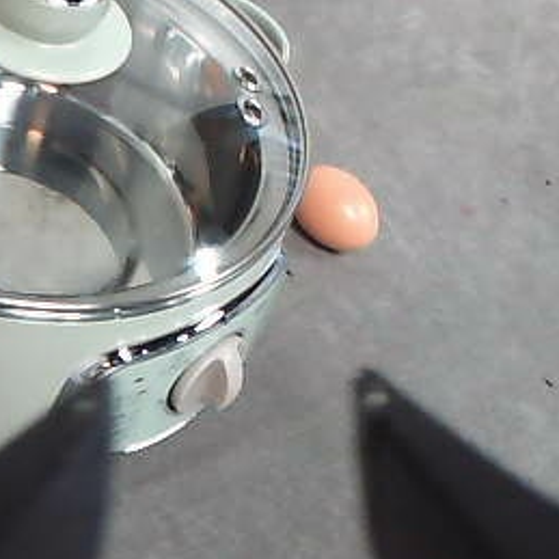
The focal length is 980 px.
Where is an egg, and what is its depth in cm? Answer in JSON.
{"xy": [339, 214], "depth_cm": 56.3}
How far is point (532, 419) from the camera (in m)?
0.542
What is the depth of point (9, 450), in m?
0.106
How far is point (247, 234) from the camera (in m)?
0.385
